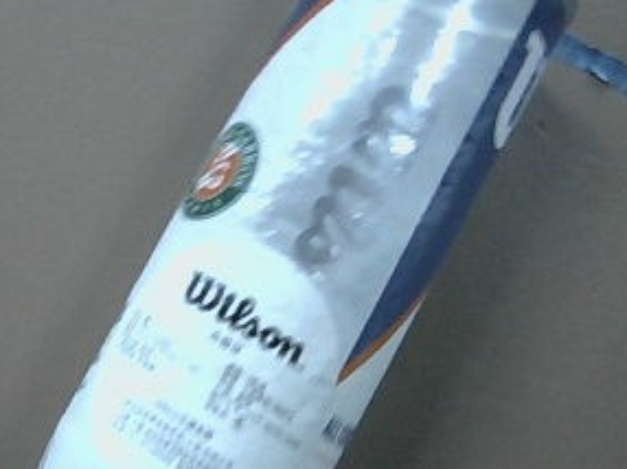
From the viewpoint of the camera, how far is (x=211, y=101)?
13.53 inches

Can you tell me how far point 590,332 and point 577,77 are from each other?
85 millimetres

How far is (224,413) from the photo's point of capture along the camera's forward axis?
261 mm

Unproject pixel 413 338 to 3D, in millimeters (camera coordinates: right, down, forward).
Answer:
(32, 34, 337)

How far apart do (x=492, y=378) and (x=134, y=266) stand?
12.1 centimetres

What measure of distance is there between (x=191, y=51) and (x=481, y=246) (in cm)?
11.6

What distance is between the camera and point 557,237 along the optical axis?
1.135 ft

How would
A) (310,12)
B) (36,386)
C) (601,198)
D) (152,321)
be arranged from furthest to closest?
(601,198)
(36,386)
(310,12)
(152,321)

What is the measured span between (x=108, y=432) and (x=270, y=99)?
10.1 centimetres

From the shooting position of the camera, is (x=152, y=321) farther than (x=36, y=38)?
No

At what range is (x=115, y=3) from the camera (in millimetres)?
346

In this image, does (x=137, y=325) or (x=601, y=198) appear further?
(x=601, y=198)

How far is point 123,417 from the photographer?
0.263 metres

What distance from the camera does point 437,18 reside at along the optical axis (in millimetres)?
282

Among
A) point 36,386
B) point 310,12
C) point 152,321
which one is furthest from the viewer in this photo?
point 36,386

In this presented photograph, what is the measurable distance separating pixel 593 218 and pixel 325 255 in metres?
0.118

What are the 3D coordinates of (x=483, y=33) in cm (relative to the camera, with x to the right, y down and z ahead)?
(4.5, -5.4, 28.3)

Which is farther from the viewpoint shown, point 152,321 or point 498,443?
point 498,443

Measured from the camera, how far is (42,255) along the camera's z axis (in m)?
0.331

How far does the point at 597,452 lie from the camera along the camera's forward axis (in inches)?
13.21

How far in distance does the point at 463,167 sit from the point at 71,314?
0.135 metres

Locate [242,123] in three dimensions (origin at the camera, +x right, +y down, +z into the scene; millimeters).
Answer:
(-20, -31, 285)

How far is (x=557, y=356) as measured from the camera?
0.340 meters
